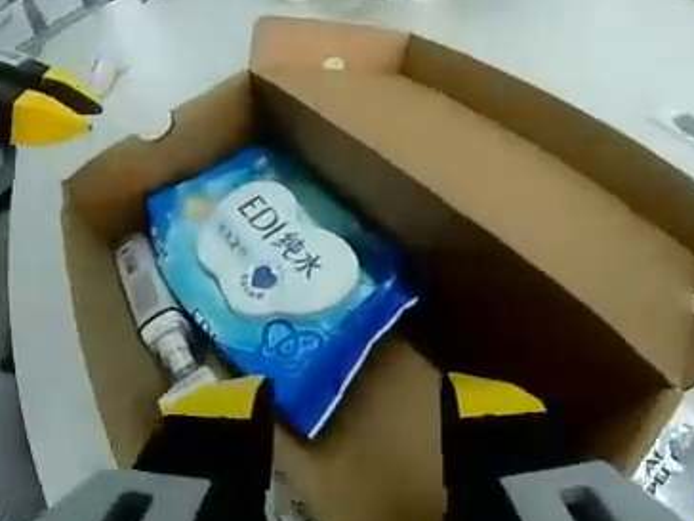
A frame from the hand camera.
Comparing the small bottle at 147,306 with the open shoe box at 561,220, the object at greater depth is the small bottle.
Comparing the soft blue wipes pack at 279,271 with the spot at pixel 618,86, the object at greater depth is the spot at pixel 618,86.
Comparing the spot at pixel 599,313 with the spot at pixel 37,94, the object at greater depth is the spot at pixel 37,94.
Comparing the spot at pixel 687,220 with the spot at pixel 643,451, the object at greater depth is the spot at pixel 687,220.
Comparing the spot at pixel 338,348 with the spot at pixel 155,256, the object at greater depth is the spot at pixel 155,256.
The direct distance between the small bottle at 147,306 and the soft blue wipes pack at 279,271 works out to 8 cm.
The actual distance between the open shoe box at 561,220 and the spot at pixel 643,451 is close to 11 cm.
